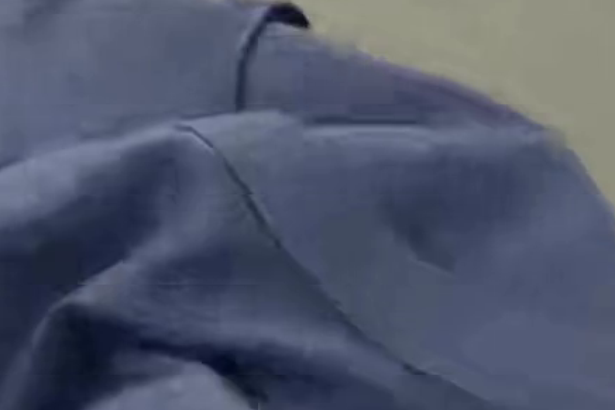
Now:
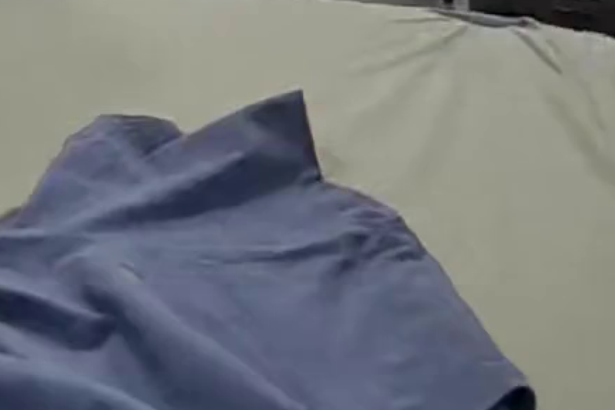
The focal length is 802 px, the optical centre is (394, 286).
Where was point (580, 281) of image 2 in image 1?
[411, 25]
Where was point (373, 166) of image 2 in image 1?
out of view
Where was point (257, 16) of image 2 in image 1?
out of view
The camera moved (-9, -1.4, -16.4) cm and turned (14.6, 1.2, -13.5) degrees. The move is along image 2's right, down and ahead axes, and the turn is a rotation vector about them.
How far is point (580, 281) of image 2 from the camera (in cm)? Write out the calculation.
Match in image 1: (411, 25)
Lens distortion: too large to triangulate
Estimated depth ≈ 43.2 cm
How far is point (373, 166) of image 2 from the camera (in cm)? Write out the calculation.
Match in image 1: out of view, so can't triangulate
Estimated depth ≈ 52.9 cm
